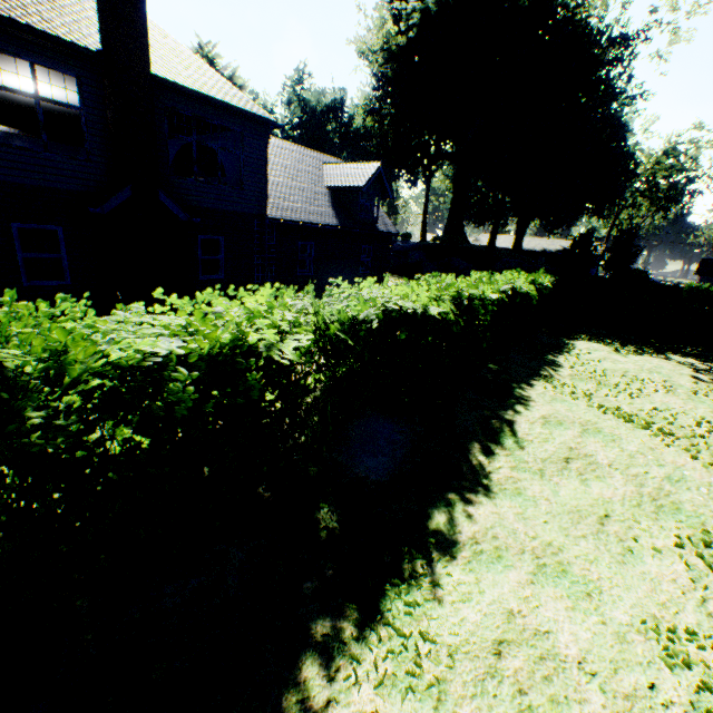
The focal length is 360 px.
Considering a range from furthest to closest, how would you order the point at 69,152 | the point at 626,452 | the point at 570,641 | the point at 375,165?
the point at 69,152 → the point at 375,165 → the point at 626,452 → the point at 570,641

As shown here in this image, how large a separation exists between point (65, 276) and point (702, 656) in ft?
47.5

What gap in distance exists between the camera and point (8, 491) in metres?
2.71

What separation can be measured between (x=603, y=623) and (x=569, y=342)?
12746mm

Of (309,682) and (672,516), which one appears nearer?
(309,682)

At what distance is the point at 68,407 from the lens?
8.89ft

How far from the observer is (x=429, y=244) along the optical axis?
3731 cm

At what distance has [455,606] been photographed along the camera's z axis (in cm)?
367

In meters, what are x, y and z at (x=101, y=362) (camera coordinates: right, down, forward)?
(-1.88, 0.05, 2.63)

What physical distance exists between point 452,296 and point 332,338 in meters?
3.94

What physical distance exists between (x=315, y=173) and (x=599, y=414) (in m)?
18.8

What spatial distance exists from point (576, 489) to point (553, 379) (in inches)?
187

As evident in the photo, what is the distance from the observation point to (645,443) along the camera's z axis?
6.85m

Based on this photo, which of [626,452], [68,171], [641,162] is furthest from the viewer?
[641,162]

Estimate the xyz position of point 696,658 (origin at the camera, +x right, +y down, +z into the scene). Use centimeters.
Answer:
(319, 284, 335)

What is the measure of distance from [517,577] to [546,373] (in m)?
7.71

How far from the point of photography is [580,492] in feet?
18.6

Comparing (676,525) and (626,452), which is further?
(626,452)

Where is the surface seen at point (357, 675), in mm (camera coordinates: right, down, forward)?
(5, 2738, 3059)

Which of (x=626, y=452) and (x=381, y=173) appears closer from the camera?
(x=626, y=452)

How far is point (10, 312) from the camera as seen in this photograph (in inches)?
106

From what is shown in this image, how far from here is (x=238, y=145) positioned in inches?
586

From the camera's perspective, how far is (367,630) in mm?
3416
